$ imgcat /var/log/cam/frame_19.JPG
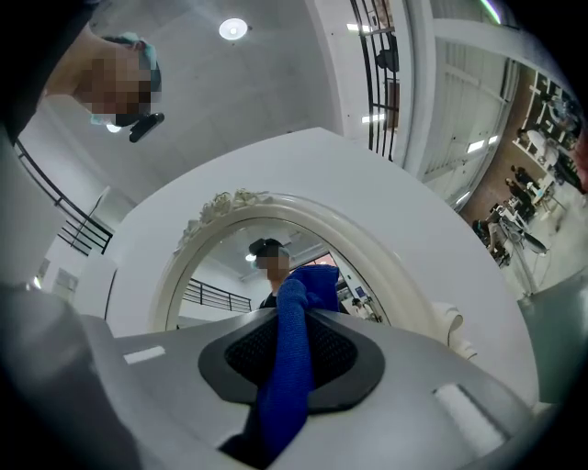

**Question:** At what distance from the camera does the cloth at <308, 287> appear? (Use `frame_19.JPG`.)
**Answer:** The cloth at <308, 287> sits about 110mm away.

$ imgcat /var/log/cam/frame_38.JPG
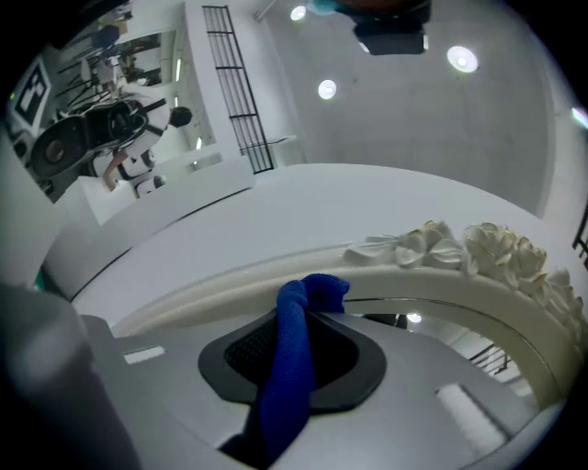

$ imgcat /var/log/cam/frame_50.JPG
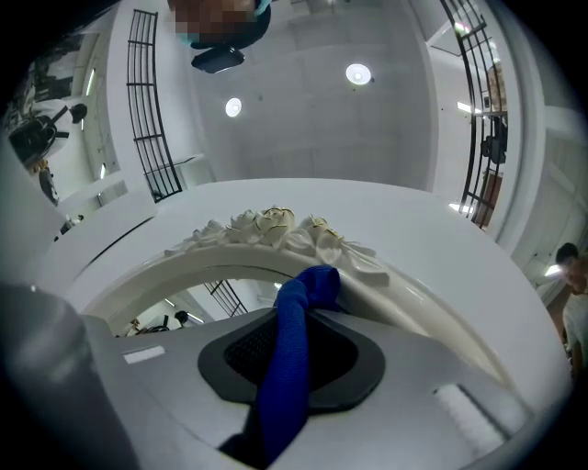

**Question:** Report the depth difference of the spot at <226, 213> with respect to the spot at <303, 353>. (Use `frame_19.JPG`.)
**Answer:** Approximately 253mm.

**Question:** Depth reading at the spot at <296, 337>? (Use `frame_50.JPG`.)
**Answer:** It's roughly 78mm from the lens.

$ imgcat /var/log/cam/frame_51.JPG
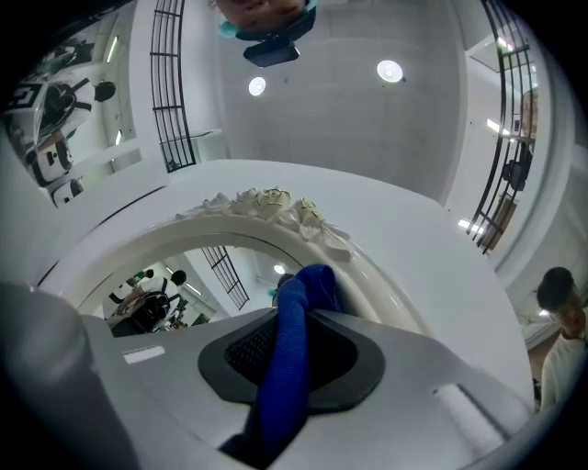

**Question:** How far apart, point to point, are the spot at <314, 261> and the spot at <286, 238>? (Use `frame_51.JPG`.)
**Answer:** I'd say 49mm.

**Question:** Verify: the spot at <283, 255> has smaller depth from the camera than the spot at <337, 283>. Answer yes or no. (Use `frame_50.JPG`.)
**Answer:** no

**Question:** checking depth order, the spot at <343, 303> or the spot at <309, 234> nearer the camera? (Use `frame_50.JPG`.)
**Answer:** The spot at <343, 303> is nearer the lens.

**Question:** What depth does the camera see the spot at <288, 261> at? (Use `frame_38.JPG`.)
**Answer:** Around 127mm.

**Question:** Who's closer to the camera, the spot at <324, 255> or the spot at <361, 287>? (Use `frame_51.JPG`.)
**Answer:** It looks like the spot at <361, 287> is nearer.

